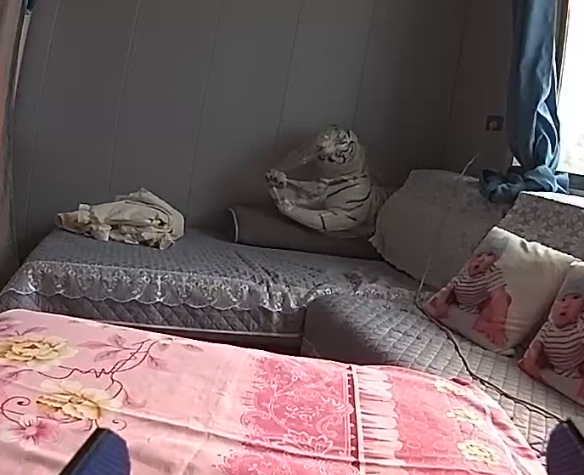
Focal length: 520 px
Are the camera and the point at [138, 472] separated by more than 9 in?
yes
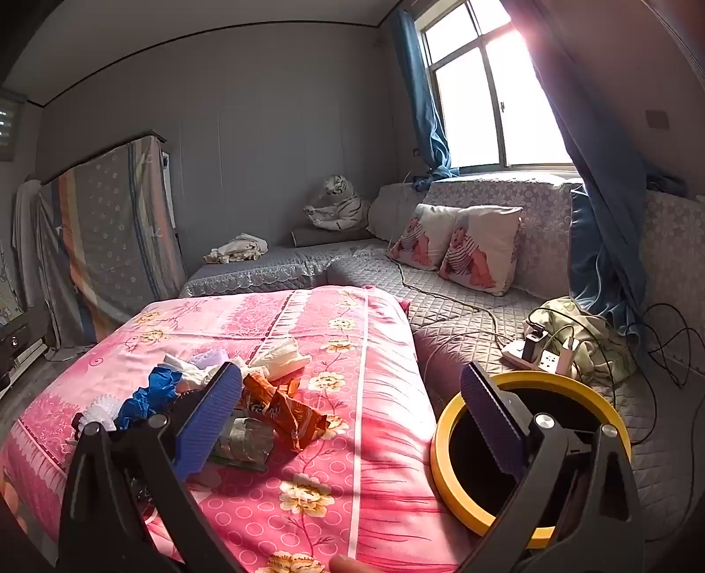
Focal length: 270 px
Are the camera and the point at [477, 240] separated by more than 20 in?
yes
